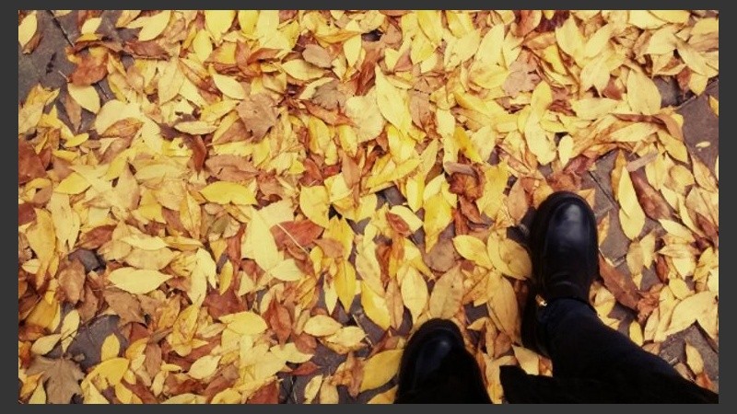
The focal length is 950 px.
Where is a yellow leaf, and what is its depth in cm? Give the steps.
Location: (629, 207)
Endpoints: (623, 167), (635, 238)
Size in the image = √((635 - 623)² + (238 - 167)²) = 72 px
Physical size ≈ 11.5 cm
Depth = focal length × physical size / size in the image = 950 × 11.5 / 72 = 151.7 cm
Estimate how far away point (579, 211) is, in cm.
150.0
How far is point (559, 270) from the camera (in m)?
1.491
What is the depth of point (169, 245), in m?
1.494
